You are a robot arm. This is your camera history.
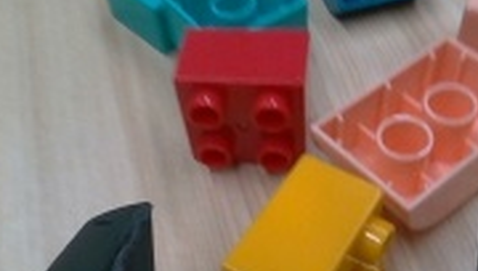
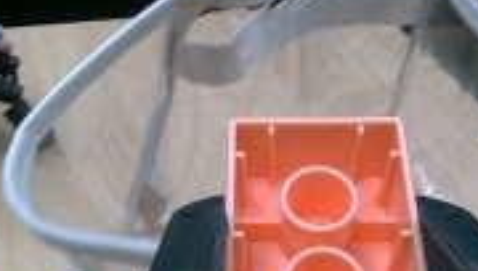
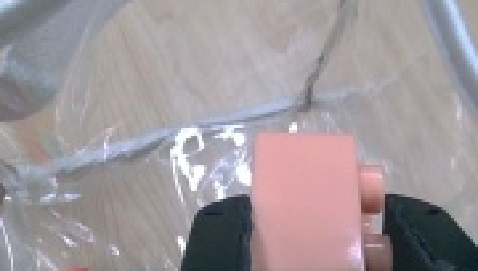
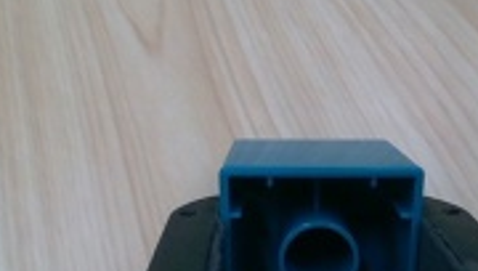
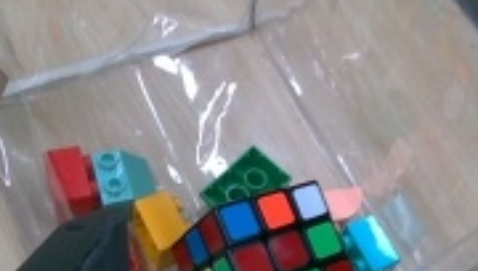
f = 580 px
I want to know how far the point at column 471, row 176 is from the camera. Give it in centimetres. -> 39.8
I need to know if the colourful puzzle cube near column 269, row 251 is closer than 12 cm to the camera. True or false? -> False
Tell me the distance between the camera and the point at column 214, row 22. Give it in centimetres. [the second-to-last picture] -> 15.9
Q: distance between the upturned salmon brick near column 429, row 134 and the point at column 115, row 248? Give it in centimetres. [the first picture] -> 8.1
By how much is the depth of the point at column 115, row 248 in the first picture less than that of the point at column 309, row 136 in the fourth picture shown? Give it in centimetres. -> 5.0
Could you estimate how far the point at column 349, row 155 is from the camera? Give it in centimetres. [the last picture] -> 38.7
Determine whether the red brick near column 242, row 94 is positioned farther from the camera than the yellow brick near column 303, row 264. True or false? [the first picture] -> True
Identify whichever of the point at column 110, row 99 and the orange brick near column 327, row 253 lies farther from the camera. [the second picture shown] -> point at column 110, row 99
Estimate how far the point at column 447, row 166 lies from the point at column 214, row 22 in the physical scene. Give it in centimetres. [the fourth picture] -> 7.2
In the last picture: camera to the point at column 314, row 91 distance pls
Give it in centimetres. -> 41.1
